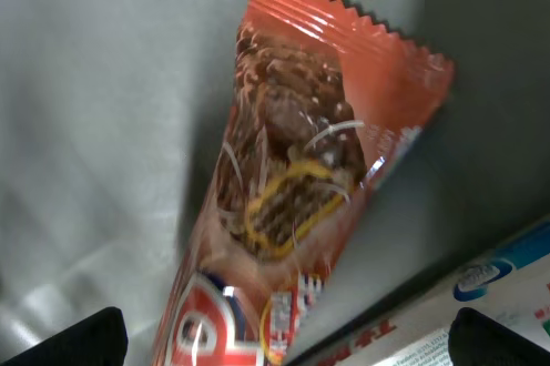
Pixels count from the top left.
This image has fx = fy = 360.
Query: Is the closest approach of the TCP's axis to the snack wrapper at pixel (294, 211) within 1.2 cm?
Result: no
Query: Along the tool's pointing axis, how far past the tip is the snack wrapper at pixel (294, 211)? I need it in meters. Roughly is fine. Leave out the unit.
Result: 0.01
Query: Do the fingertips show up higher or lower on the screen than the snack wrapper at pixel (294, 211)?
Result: lower
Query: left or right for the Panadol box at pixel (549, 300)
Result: right
